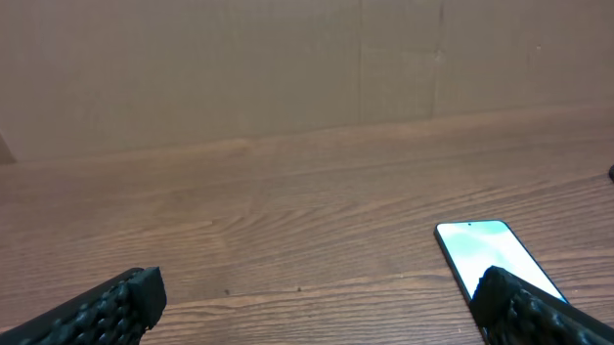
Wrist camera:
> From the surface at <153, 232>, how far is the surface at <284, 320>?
My estimate is 21.1 cm.
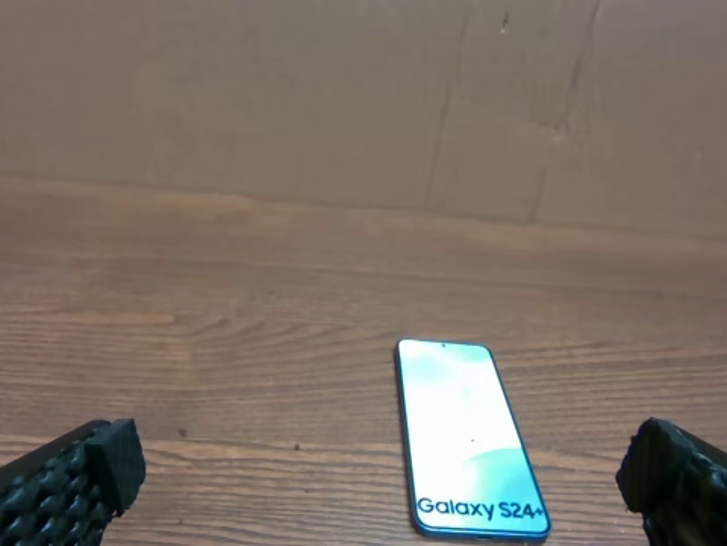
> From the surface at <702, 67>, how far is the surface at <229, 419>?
My estimate is 64.2 cm.
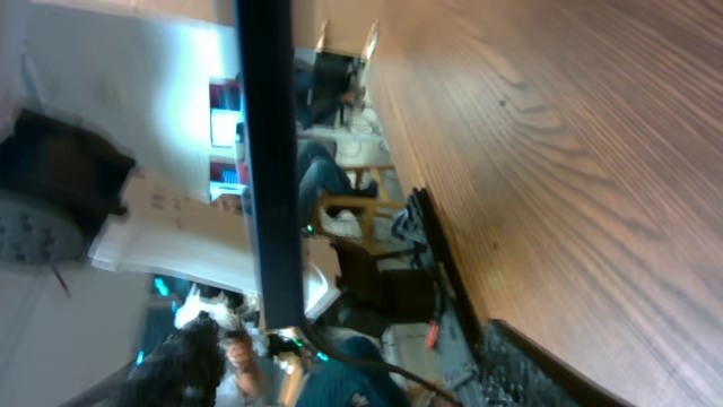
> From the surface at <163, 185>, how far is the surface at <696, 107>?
My estimate is 35.7 cm.
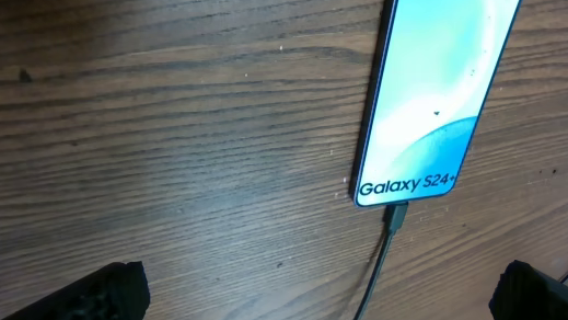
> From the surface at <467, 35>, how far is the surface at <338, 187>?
My estimate is 10.6 cm.
